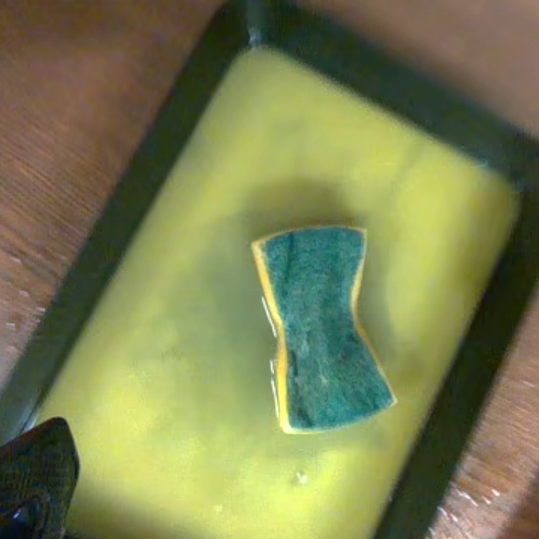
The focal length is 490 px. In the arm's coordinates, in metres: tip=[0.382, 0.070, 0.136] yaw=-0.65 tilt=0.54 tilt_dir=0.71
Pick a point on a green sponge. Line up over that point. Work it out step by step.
Green sponge: at (333, 388)
Where the gripper would land: (282, 364)
Gap right in the image ~ 0.022 m
Gap up in the image ~ -0.009 m
Image right, in the arm's axes = (cos(yaw), sin(yaw)) = (cos(-0.65), sin(-0.65)) = (0.796, -0.605)
Image up, in the arm's axes = (-sin(yaw), cos(yaw)) = (0.605, 0.796)
Move = gap right * image right + gap up * image up = 0.022 * (0.796, -0.605) + (-0.009) * (0.605, 0.796) = (0.012, -0.020) m
Target = tip + move = (0.382, 0.070) + (0.012, -0.020) = (0.394, 0.050) m
Length of the move = sqrt(0.012**2 + (-0.020)**2) = 0.023 m
Lined up before moving (within 0.02 m)? 0.023 >= 0.02, so no
